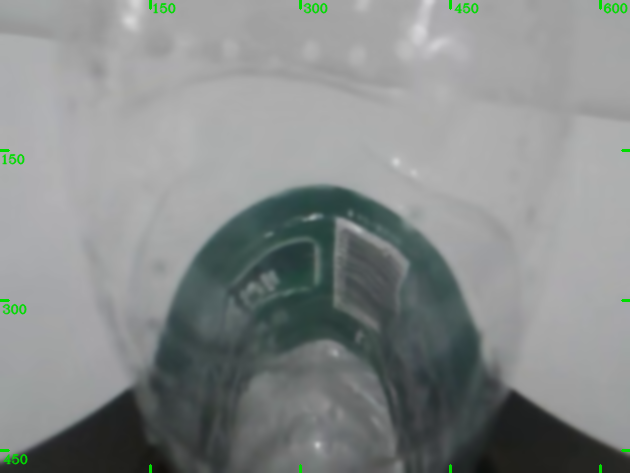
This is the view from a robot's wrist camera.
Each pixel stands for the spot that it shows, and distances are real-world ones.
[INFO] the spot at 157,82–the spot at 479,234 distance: 23.4 cm.
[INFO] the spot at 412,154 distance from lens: 27.9 cm.
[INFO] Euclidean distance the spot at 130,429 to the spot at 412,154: 23.7 cm.
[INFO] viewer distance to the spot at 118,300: 17.8 cm.
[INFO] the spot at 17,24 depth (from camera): 39.3 cm.
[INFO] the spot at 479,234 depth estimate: 22.1 cm.
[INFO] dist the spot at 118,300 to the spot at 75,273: 2.2 cm.
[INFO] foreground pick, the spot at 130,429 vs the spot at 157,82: The spot at 130,429.
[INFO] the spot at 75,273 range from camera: 18.4 cm.
